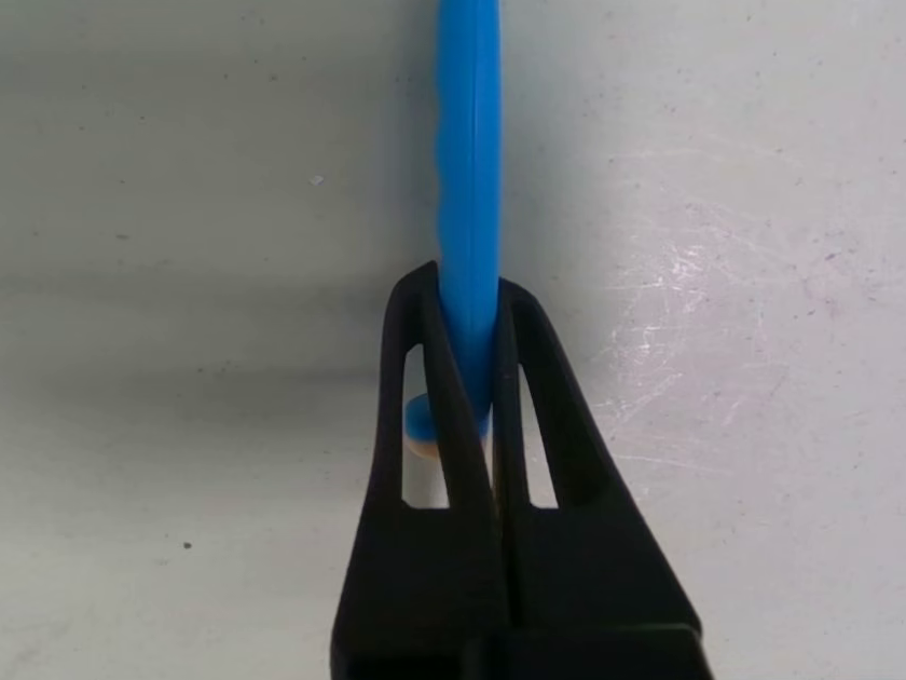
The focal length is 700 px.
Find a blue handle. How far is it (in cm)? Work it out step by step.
Pixel: (469, 19)
Edges: (440, 179), (500, 179)
Size in pixels = 500 - 440 = 60 px
True size ≈ 1.0 cm
Depth = focal length * true size / size in pixels = 700 * 1.0 / 60 = 11.7 cm
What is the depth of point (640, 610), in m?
0.082
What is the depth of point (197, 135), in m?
0.113
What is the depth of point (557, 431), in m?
0.114
